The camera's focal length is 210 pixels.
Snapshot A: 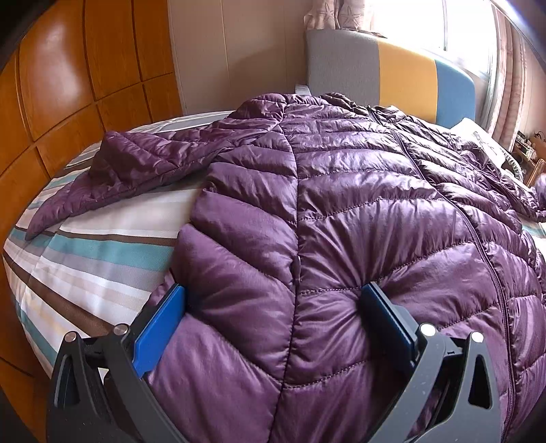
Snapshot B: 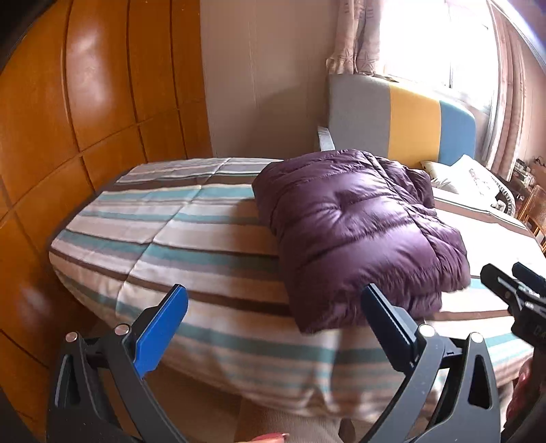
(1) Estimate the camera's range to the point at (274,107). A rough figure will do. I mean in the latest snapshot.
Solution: 54 inches
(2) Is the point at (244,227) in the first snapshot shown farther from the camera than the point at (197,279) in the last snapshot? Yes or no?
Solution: No
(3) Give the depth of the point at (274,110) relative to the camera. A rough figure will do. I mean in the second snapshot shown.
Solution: 54 inches
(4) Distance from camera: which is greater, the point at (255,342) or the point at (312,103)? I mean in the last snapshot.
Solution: The point at (312,103)
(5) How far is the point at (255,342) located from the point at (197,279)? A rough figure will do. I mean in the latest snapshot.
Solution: 5 inches
